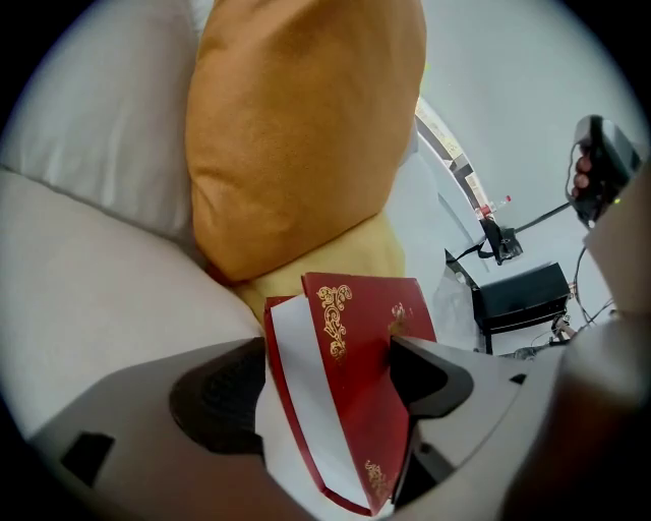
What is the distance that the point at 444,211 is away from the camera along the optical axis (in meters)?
0.670

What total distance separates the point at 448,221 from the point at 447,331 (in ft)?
2.394

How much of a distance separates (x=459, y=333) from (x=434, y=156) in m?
1.259

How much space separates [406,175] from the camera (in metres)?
0.389

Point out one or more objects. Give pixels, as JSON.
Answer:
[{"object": "book", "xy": [356, 386]}]

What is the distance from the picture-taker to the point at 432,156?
45.3cm

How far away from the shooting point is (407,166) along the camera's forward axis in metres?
0.393

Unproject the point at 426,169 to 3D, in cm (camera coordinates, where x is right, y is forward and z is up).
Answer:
(32.6, 40.8, 30.4)

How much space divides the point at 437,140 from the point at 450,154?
0.349 feet

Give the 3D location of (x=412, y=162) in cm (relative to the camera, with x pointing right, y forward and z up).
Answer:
(26.7, 39.7, 31.4)

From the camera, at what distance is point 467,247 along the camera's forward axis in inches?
33.36

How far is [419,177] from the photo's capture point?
0.398 meters

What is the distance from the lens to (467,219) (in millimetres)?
658

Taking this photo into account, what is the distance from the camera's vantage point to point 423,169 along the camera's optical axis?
1.324 ft
